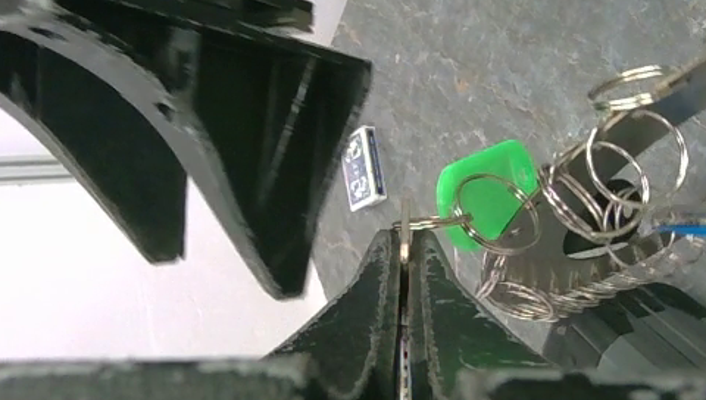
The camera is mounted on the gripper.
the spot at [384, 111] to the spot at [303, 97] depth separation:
55.5 centimetres.
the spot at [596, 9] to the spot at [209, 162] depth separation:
28.3 centimetres.
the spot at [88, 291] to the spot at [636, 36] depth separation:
44.3 centimetres.
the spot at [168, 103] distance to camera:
15.5 centimetres.
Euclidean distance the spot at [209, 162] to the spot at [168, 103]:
2.1 centimetres.
